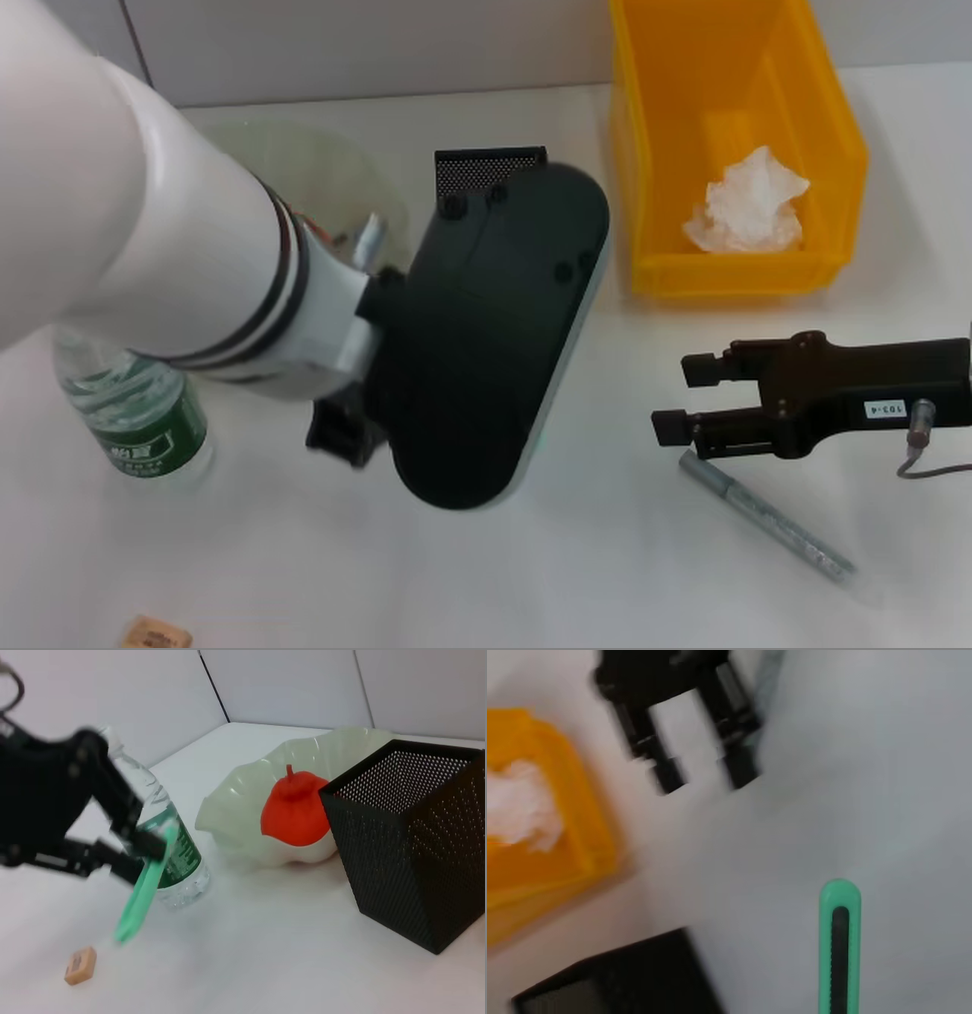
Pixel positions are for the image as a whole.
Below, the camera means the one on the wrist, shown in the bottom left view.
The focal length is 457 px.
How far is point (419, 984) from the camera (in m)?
0.283
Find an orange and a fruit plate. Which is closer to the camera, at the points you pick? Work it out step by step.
Orange: at (296, 809), depth ≈ 40.8 cm
Fruit plate: at (239, 813), depth ≈ 51.3 cm
Comparison: 40.8 < 51.3
Closer: orange
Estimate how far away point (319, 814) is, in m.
0.401
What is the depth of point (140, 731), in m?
0.855
